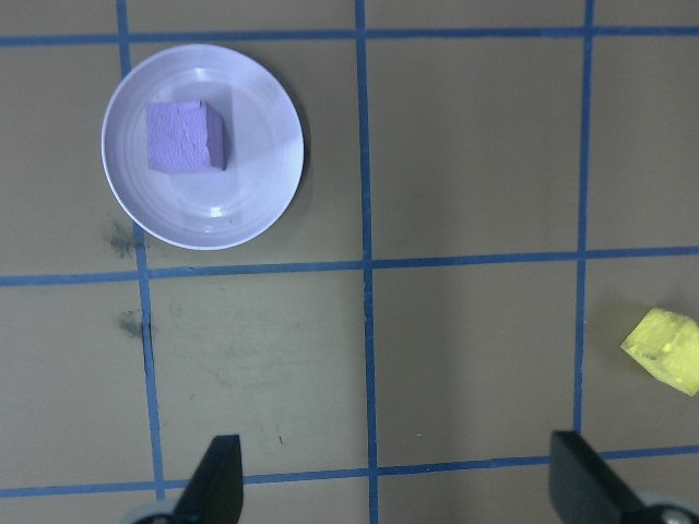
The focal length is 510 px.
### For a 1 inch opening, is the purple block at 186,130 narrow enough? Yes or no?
no

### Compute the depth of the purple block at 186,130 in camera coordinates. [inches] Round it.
It's about 18 inches away.

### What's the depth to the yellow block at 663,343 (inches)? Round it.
21 inches or so.

